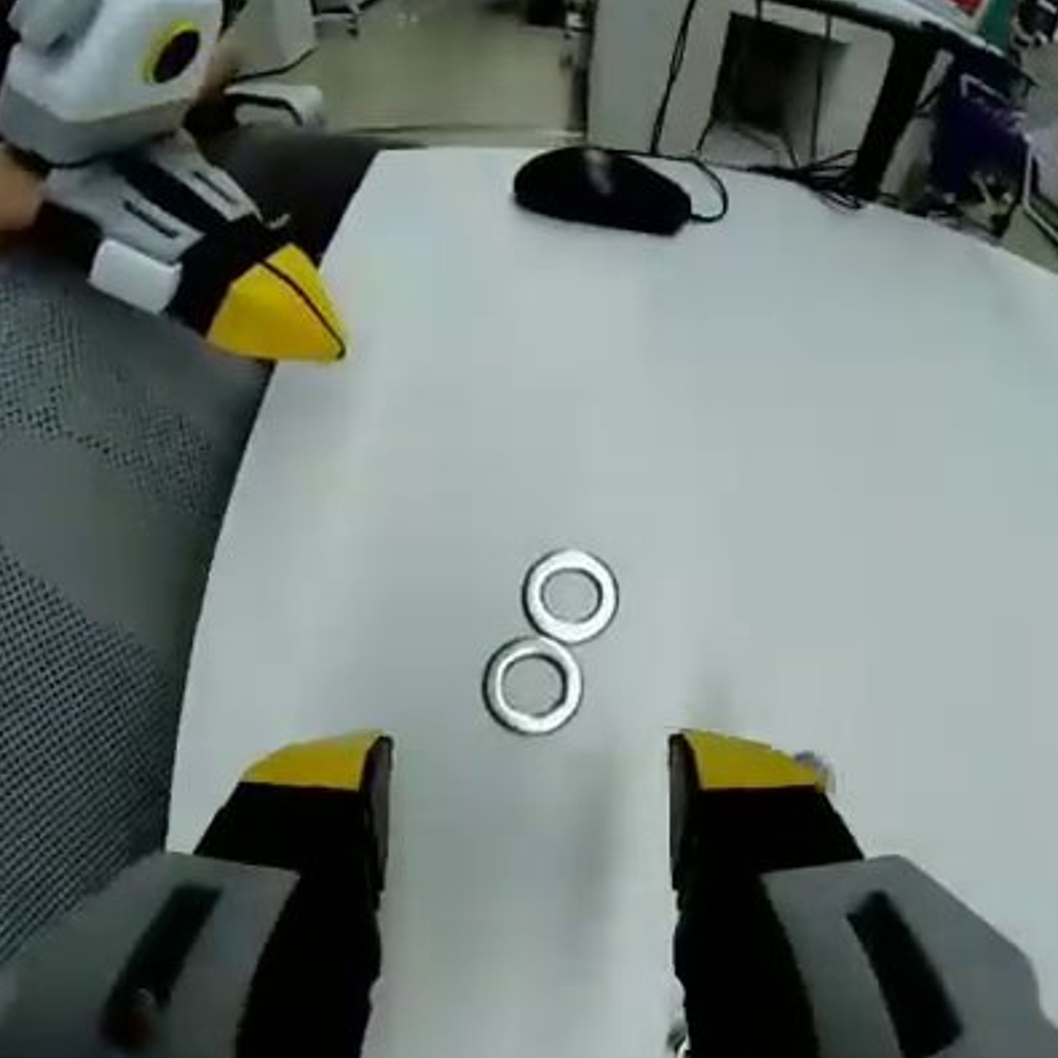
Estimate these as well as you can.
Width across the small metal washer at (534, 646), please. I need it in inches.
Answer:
roughly 1.4 in
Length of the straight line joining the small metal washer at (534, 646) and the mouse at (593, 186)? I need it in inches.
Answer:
roughly 10.7 in
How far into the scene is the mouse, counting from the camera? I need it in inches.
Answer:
roughly 12.3 in
